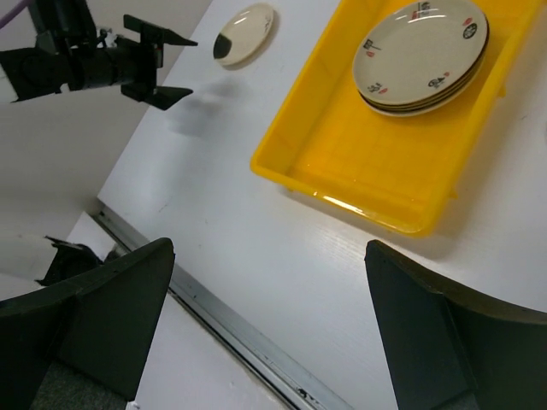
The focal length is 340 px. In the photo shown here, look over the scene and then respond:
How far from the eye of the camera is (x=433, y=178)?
36.7 cm

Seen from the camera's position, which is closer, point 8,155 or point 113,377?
point 113,377

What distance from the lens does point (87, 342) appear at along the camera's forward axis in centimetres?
8.5

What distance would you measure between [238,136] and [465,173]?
0.363 m

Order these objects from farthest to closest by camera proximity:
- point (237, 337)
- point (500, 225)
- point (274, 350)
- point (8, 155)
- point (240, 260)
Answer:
1. point (8, 155)
2. point (240, 260)
3. point (237, 337)
4. point (274, 350)
5. point (500, 225)

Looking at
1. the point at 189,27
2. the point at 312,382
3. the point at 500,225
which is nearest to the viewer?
the point at 500,225

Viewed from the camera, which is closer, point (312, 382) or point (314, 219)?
point (312, 382)

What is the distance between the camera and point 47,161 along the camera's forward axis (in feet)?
2.301

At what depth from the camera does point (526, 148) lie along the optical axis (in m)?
0.330

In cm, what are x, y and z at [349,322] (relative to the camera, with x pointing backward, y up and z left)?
(-36.1, -13.0, -7.4)

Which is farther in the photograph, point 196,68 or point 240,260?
point 196,68

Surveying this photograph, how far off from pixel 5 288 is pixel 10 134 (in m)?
0.332

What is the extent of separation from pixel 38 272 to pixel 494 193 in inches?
22.23

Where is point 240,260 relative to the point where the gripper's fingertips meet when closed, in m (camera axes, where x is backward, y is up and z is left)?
(-0.326, -0.064, 0.051)

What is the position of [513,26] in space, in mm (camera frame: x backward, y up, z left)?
(-381, 202, -266)

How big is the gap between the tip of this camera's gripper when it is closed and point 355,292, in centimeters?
25.1

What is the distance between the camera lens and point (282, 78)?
0.572m

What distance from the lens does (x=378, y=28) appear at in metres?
0.436

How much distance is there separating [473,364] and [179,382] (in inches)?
18.55

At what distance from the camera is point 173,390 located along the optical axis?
0.448 metres

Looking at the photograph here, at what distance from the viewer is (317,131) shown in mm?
486

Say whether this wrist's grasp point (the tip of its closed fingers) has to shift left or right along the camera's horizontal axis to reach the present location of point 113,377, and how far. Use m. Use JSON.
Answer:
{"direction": "left", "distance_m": 0.043}

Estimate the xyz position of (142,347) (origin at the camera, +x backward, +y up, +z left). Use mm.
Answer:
(-117, -51, 49)

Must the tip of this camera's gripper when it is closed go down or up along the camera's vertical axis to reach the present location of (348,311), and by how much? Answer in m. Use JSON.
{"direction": "down", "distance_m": 0.100}

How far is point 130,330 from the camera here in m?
0.108

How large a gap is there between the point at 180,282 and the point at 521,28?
536 mm

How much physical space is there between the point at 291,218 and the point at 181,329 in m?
0.225
